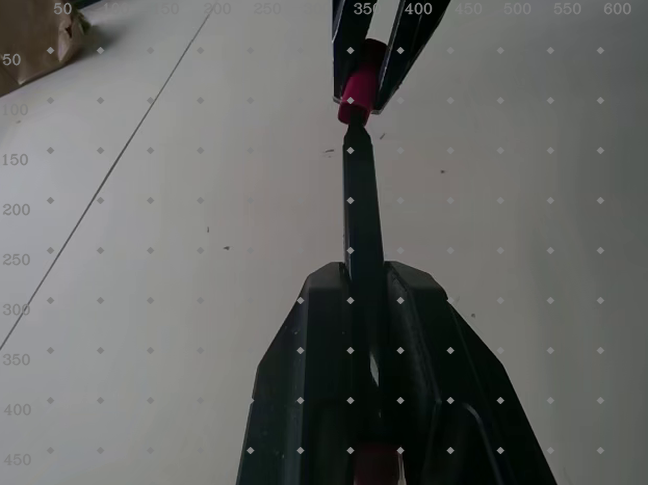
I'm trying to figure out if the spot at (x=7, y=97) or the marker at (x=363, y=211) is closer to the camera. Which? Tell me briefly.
Going with the marker at (x=363, y=211).
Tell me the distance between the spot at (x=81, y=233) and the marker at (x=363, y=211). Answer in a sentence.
The distance is about 20.8 centimetres.
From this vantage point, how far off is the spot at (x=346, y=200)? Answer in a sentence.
Its depth is about 10.4 centimetres.
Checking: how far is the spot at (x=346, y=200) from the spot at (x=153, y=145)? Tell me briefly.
Approximately 22.0 centimetres.
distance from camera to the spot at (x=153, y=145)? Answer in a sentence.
That's 27.9 centimetres.
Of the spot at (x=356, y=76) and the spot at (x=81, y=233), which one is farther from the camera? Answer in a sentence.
The spot at (x=81, y=233) lies farther out.
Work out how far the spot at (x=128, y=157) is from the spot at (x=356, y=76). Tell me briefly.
Best guess: 21.0 centimetres.
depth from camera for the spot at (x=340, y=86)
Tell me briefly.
Estimated at 12.7 centimetres.
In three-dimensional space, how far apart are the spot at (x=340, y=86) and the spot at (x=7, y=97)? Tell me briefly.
Close to 41.1 centimetres.
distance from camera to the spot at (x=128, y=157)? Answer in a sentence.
It's about 27.8 centimetres away.
